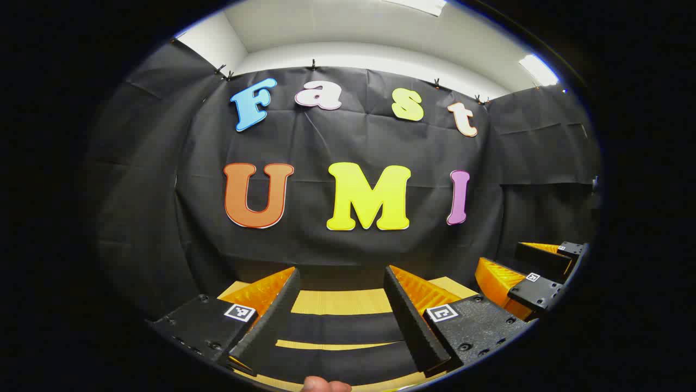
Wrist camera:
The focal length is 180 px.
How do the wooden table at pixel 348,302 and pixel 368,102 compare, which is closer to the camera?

the wooden table at pixel 348,302

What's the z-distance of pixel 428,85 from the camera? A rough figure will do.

74 centimetres

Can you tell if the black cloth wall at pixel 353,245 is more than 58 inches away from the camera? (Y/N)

N

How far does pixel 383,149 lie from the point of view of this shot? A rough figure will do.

70 centimetres

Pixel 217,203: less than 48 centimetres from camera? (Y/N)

N

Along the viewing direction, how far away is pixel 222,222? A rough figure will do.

61 centimetres

